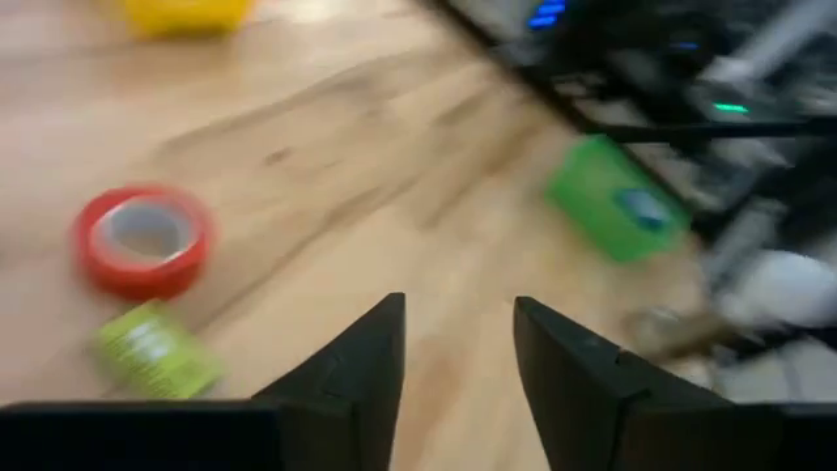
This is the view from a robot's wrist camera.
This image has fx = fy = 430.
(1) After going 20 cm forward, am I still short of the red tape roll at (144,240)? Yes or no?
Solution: no
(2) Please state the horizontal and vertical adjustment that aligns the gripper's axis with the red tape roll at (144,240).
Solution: 17.2 cm left / 2.8 cm down
